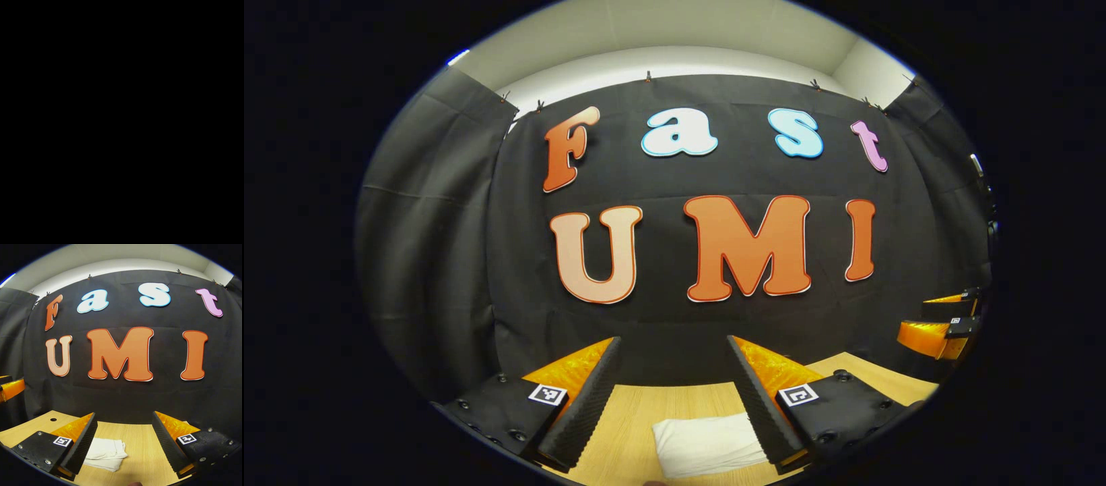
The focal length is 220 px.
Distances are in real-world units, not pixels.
Distance between the point at x=717, y=307 and the point at x=687, y=176 please
Answer in a sentence.
A straight line from the point at x=717, y=307 to the point at x=687, y=176 would be 41.3 cm long.
How far from the point at x=751, y=395 is the point at x=507, y=157? Answer in a sentence.
In the real scene, the point at x=507, y=157 and the point at x=751, y=395 are separated by 106.7 cm, point to point.
Looking at this photo, what's the depth of the point at x=751, y=395? Answer in a sentence.
The point at x=751, y=395 sits 8.0 cm from the camera.
What's the distance to the point at x=687, y=176 from the camera position? Answer in a sentence.
Along the camera's viewing axis, the point at x=687, y=176 is 56.0 cm out.
